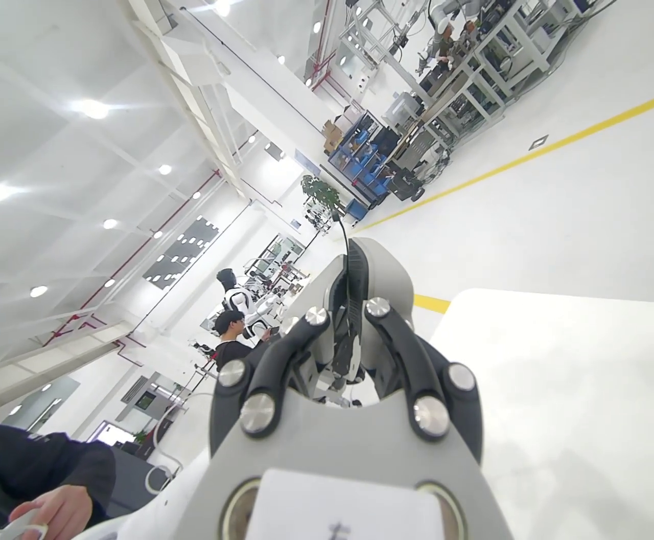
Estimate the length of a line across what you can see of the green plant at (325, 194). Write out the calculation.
Actual span ~ 106.9 cm
Edges: (302, 180), (340, 203)
Apparent span = sqrt((340 - 302)**2 + (203 - 180)**2) = 44 px
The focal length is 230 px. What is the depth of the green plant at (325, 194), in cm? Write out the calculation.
Distance = focal length * actual span / apparent span = 230 * 106.9 / 44 = 558.8 cm
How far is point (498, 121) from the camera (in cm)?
291.3
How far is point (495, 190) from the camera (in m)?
2.00
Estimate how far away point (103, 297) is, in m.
5.98
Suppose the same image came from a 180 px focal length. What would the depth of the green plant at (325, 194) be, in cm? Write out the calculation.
Distance = focal length * actual span / apparent span = 180 * 106.9 / 44 = 437.3 cm
